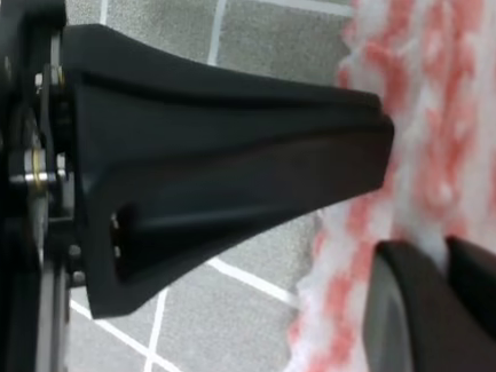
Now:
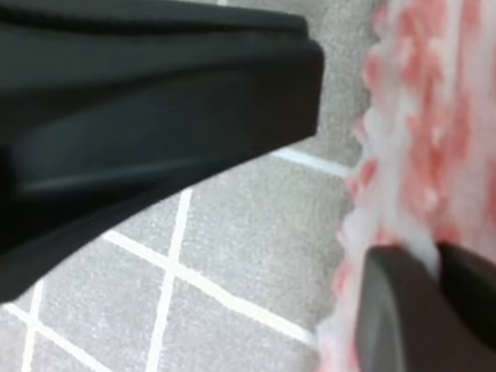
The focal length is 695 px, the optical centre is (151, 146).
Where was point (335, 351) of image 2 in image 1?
[312, 304]
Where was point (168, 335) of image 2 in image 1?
[170, 299]
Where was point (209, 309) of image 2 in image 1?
[205, 276]
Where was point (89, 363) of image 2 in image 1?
[103, 327]
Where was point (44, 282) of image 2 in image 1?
hidden
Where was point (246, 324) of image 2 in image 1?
[237, 287]
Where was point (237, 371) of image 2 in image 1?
[229, 327]
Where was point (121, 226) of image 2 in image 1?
hidden
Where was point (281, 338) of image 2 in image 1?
[265, 297]
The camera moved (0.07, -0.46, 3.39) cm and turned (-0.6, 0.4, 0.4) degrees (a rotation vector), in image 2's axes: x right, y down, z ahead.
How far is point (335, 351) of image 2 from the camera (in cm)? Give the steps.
Match in image 1: (312, 304)
Lens distortion: small
With the camera's turn undone = (312, 304) rotated by (0.6, -0.4, -0.4) degrees = (308, 295)
Disparity in y = 295 − 351 = -56 px
Pixels from centre = 295 − 146 = 149 px
Depth = (focal length × move down − pixels from centre × move ahead) / disparity = (695 × (-0.46) − 149 × 3.39) / (-56) = (-319.7 − 505.11) / (-56) = -824.81 / (-56) = 14.7 cm
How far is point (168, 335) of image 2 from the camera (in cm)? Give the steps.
Match in image 1: (170, 299)
Lens distortion: small
With the camera's turn undone = (170, 299) rotated by (0.6, -0.4, -0.4) degrees = (166, 291)
Disparity in y = 291 − 335 = -44 px
Pixels from centre = 291 − 146 = 145 px
Depth = (focal length × move down − pixels from centre × move ahead) / disparity = (695 × (-0.46) − 145 × 3.39) / (-44) = (-319.7 − 491.55) / (-44) = -811.25 / (-44) = 18.4 cm
